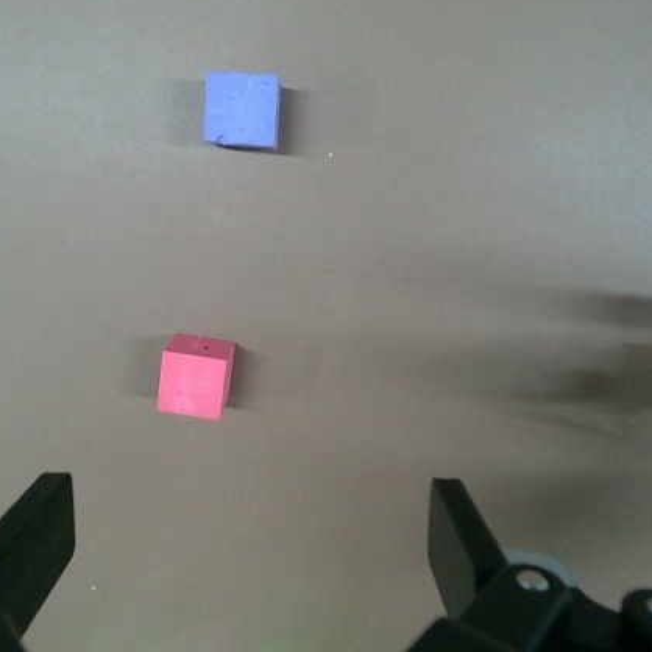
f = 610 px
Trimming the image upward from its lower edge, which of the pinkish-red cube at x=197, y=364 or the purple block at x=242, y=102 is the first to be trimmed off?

The pinkish-red cube.

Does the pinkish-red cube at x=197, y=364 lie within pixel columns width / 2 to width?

No.

